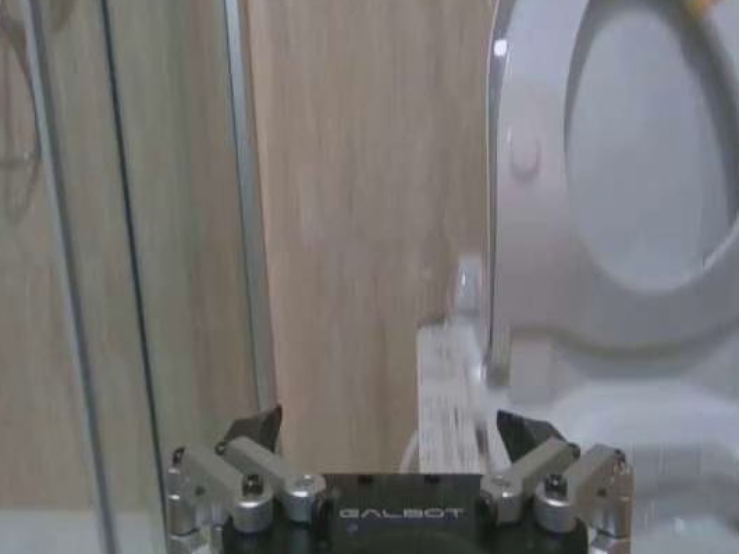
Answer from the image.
Comparing the spot at (575, 105) and the spot at (458, 208), the more distant object is the spot at (458, 208).
The distance between the lens and the spot at (148, 173) is 55.7 centimeters.
Taking depth into account, the spot at (249, 306) and the spot at (401, 265) are 30.1 centimeters apart.
Seen from the camera, the spot at (249, 306) lies further off than the spot at (661, 112) by about 30.1 centimeters.
In camera coordinates, the spot at (688, 550) has a depth of 48.4 centimeters.
From the look of it, the spot at (401, 265) is 88.3 centimeters from the camera.
